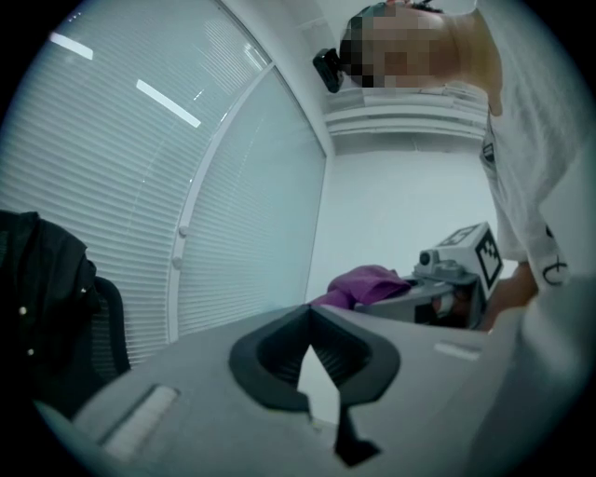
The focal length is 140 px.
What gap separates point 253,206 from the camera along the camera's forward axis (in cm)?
72.0

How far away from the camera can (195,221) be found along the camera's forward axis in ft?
1.505

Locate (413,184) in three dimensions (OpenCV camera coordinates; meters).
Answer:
(1.252, -0.589, 1.270)

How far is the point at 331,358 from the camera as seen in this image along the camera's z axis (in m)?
0.079

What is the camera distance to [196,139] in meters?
0.395

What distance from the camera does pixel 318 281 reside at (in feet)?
4.490

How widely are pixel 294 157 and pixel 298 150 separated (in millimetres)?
105

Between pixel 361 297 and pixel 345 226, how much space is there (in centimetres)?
137.6

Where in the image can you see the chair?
[113,330]

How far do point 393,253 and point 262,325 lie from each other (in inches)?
56.34

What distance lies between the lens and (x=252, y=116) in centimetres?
60.9

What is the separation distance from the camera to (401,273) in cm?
111.9

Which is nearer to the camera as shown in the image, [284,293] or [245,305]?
[245,305]

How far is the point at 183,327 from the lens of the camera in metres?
0.403

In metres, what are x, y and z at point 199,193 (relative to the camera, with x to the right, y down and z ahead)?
(-0.398, -0.172, 0.461)

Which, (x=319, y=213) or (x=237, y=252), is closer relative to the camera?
(x=237, y=252)

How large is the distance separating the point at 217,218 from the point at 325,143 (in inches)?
60.60

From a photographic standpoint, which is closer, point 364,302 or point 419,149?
point 364,302
